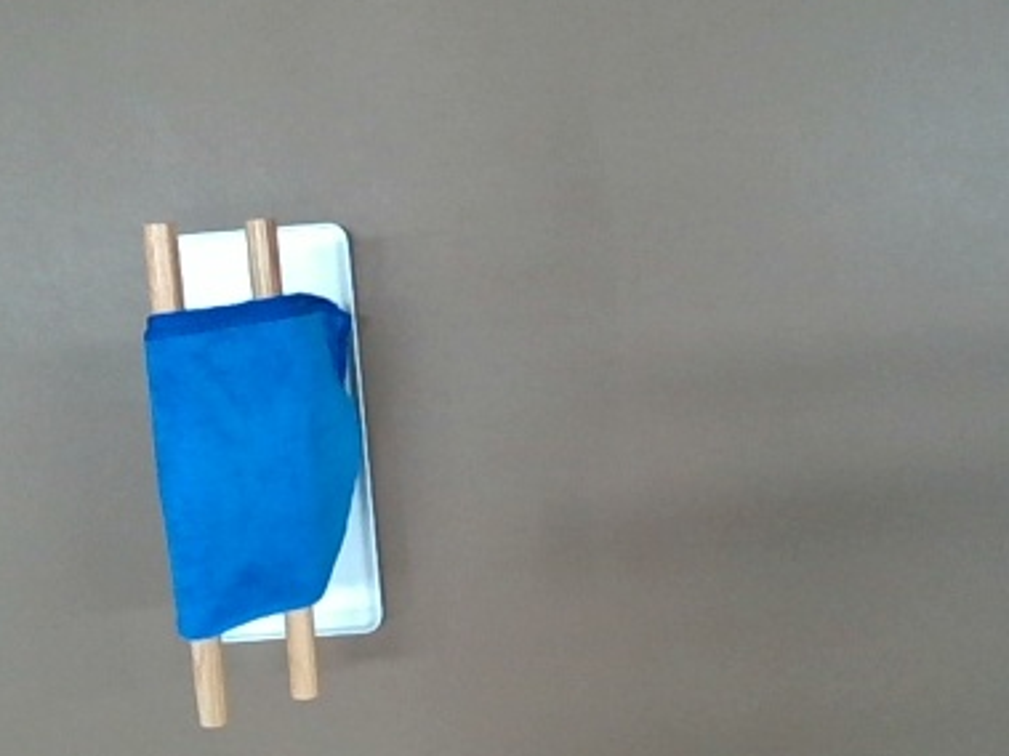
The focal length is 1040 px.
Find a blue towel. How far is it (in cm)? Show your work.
Pixel: (256, 419)
Edges: (244, 305), (274, 610)
Apparent span = √((274 − 244)² + (610 − 305)²) = 306 px
Physical span ≈ 14.6 cm
Distance from the camera = focal length × physical span ÷ apparent span = 1040 × 14.6 ÷ 306 = 49.6 cm
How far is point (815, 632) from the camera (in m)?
0.623
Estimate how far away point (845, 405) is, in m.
0.604
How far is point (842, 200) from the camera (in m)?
0.587
